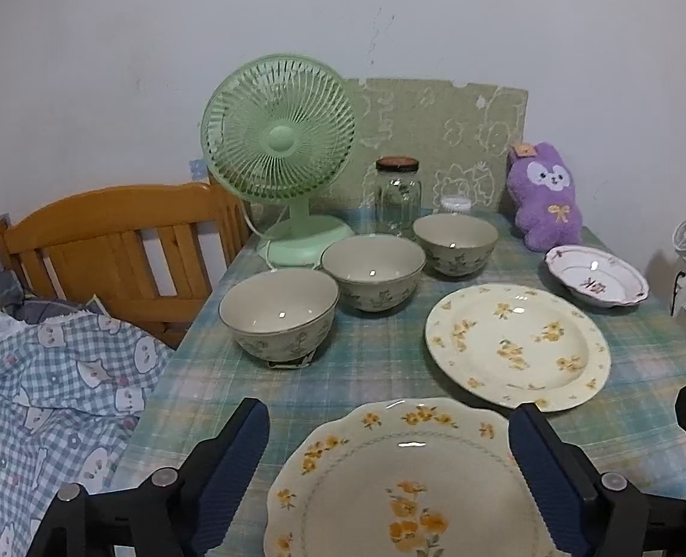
The wooden headboard at [109, 240] and the point at [72, 294] are 0.280 metres apart.
The purple plush at [548, 202] and the small white container at [455, 205] are 0.171 metres apart.
The red motif at [596, 276] and the point at [88, 172] are 1.097 metres apart.
The green fan at [282, 151] and the round yellow-flowered plate at [518, 345] are 0.373 metres apart.
The point at [401, 317] and the point at [512, 140] are 0.456 metres apart.
The point at [77, 242] and the point at [331, 391] are 0.861 metres apart.
In this image, the depth of the wooden headboard at [109, 240] is roughly 0.786 metres.
The picture puts the green fan at [282, 151] at a depth of 0.451 metres.
